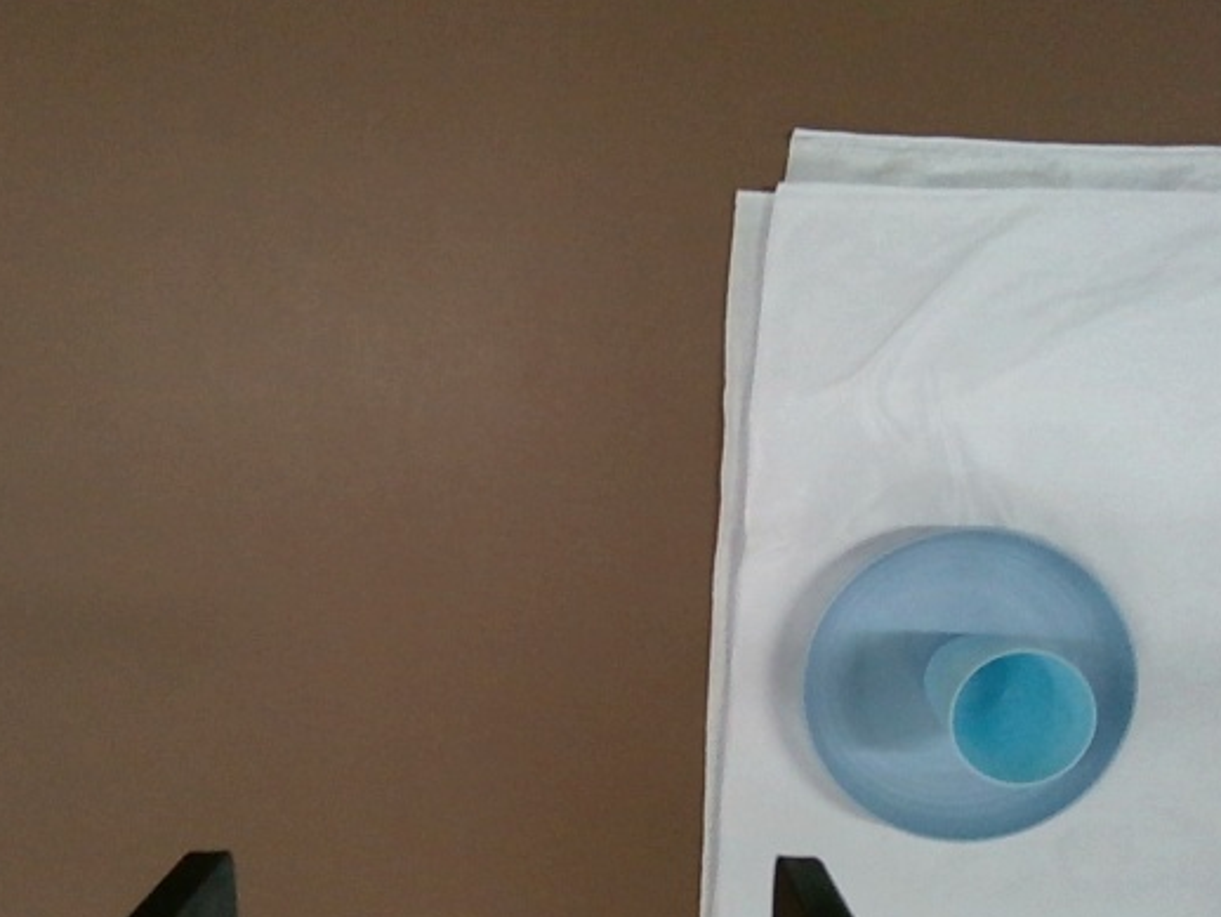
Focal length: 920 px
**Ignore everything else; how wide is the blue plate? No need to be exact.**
199 millimeters.

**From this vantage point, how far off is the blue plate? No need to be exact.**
565 millimeters.

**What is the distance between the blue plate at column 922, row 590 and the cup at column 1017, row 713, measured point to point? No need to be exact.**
89 millimeters.

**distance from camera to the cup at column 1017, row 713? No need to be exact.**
537 millimeters.

